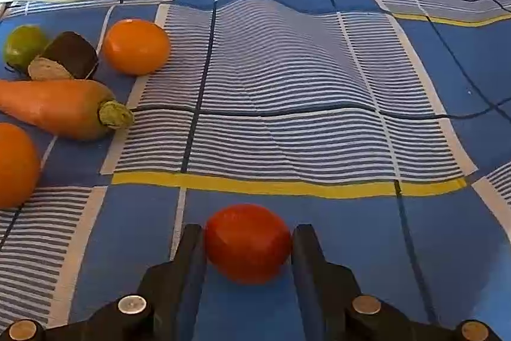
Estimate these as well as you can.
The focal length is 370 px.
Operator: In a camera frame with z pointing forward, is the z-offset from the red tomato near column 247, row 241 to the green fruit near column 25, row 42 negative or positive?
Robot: Positive
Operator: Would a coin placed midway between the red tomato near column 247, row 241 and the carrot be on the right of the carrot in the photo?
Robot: Yes
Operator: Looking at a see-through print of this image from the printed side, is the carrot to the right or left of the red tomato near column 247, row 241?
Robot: Left
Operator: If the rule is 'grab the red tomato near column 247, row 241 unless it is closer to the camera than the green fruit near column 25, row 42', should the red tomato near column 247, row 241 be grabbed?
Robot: No
